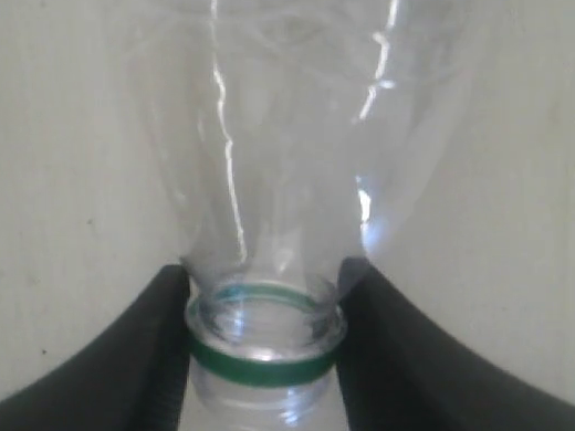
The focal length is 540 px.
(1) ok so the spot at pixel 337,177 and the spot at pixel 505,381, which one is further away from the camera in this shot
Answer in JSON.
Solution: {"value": "spot at pixel 337,177"}
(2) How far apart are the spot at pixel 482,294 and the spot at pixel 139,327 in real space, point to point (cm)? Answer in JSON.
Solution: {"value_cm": 8.4}
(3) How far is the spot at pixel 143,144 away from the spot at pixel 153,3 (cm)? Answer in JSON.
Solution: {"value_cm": 3.2}
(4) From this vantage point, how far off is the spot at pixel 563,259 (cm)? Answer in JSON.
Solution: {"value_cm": 13.3}
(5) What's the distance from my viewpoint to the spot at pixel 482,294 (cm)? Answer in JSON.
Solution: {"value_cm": 13.6}
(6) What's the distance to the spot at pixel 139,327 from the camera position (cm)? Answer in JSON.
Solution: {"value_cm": 9.5}
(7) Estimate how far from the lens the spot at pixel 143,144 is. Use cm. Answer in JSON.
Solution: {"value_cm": 13.1}
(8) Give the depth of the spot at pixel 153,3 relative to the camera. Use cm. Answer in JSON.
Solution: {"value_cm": 12.2}
